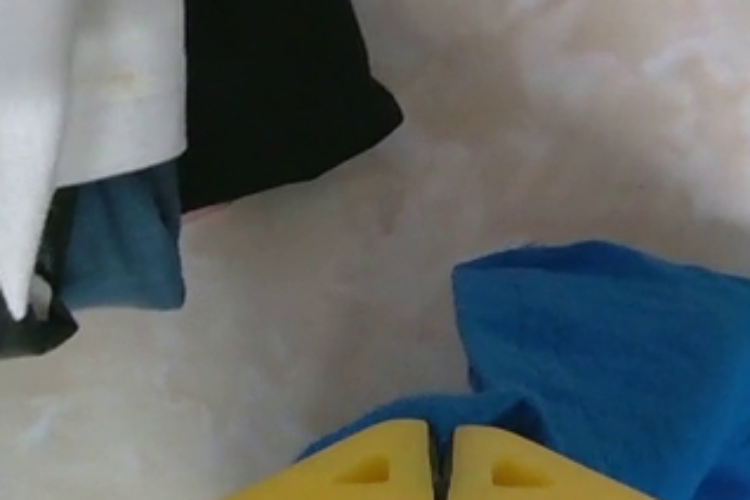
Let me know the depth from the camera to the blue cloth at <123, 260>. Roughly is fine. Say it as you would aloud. Eight inches.
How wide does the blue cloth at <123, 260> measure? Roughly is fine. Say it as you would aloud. One inch.
